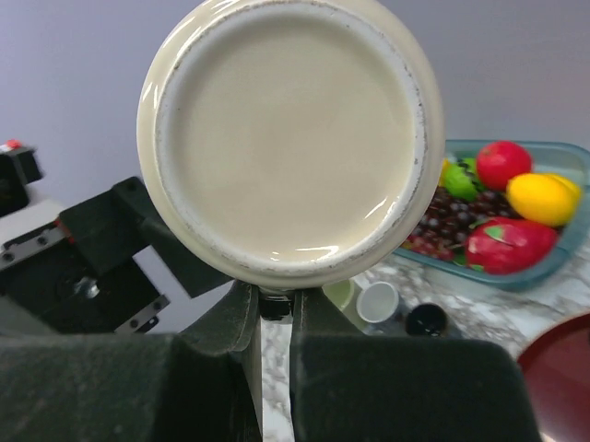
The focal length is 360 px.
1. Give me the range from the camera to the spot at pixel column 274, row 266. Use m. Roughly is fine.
Depth: 0.10 m.
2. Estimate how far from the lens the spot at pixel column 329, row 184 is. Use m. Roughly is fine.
Approximately 0.10 m.
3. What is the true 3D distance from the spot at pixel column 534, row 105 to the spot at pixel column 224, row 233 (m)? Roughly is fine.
Around 0.60 m, point to point.
